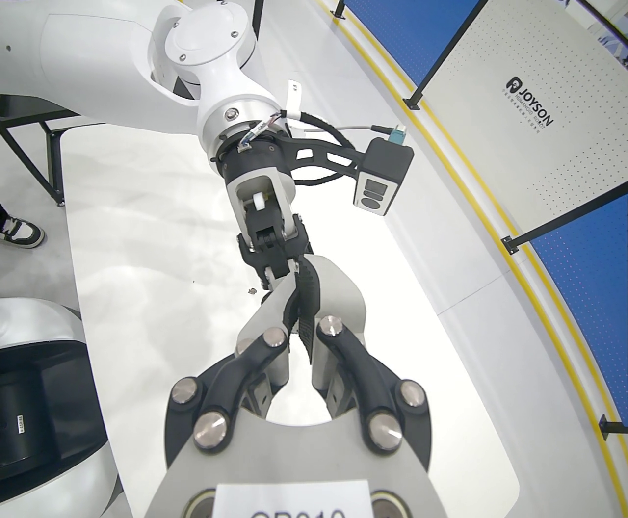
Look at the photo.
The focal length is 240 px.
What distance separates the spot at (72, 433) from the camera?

0.384 m.

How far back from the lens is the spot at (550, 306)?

1.465 m.

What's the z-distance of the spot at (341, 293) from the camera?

0.099 m.

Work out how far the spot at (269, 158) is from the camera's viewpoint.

0.188 m.

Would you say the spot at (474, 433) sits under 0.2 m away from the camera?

No.

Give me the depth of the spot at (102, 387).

0.293 m.

